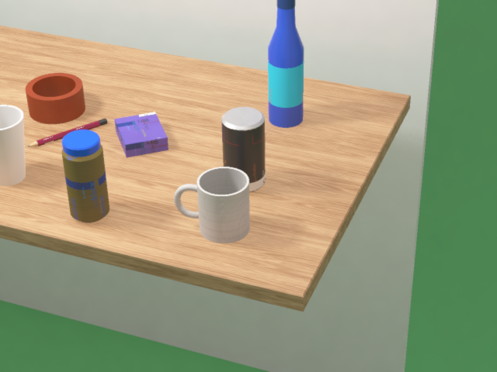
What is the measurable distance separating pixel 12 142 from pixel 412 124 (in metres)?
0.807

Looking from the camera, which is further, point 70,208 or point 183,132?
point 183,132

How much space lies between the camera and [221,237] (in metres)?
1.518

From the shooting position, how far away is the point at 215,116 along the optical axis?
1824 millimetres

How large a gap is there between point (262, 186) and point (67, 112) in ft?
1.304

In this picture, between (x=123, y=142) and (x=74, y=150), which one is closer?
(x=74, y=150)

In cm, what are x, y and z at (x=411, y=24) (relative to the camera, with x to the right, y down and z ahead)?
(30.0, -29.8, 191.8)

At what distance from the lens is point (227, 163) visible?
1.608 meters

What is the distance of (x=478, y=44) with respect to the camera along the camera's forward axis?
13.103 ft

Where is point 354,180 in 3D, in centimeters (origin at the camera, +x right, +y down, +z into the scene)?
(16.8, -0.8, 165.2)

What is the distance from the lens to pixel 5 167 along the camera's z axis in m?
1.633

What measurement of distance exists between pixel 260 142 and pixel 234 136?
4.5 cm

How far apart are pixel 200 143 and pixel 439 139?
183.3 centimetres

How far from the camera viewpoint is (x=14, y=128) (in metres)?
1.599

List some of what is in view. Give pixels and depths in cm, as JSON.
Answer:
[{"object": "can", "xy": [245, 143], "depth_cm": 157.3}, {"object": "bottle", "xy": [286, 69], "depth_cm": 172.4}]

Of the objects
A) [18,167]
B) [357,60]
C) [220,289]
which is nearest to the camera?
[220,289]

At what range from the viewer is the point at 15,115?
1.648m

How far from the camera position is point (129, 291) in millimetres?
2599
